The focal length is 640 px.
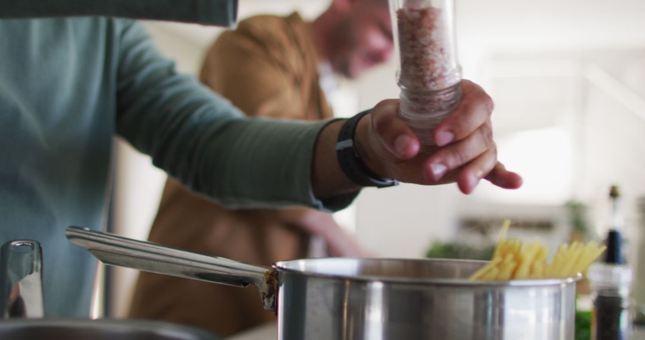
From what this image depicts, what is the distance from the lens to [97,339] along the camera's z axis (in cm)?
31

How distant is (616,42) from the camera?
17.5 feet

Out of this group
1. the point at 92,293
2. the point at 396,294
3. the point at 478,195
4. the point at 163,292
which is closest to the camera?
the point at 396,294

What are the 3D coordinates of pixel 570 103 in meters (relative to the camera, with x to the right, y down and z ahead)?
(2.11, -0.57, 5.46)

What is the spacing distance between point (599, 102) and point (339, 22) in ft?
15.3

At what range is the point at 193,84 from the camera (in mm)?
870

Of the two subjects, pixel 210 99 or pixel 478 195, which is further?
pixel 478 195

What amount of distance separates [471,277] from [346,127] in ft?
0.78

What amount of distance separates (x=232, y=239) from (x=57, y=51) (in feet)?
1.68

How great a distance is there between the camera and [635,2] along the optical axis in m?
4.28

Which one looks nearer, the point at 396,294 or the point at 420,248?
the point at 396,294

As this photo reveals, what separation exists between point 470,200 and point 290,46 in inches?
180

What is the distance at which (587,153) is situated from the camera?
17.7 ft

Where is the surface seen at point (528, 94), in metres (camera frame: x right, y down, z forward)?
(1.79, -0.66, 5.55)

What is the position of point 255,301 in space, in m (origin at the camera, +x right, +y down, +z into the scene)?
(-0.12, 0.23, 1.13)

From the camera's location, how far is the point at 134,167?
4566mm

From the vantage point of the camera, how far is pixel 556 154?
17.8ft

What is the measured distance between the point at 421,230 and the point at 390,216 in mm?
284

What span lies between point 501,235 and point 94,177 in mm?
535

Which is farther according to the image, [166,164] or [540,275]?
[166,164]

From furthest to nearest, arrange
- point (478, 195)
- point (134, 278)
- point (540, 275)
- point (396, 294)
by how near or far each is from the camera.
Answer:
point (478, 195) → point (134, 278) → point (540, 275) → point (396, 294)

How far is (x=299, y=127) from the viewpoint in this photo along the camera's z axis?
2.38ft

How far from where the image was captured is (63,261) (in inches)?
27.9
